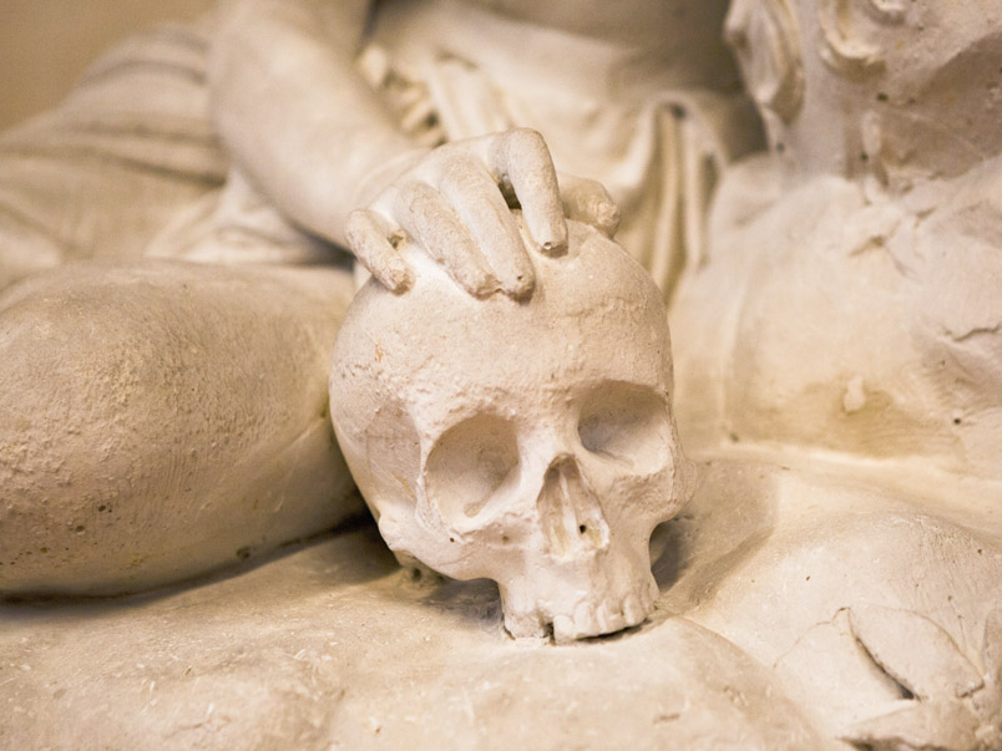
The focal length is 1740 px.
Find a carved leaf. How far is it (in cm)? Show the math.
Pixel: (920, 730)
Opposite edges: (840, 736), (977, 727)
Size in pixels = sqrt((977 - 840)^2 + (736 - 727)^2) = 137 px
True size: about 5.5 cm
Depth = focal length * true size / size in pixels = 1740 * 5.5 / 137 = 69.9 cm
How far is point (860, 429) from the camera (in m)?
0.897
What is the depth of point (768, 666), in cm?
74.0
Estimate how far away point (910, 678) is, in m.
0.709
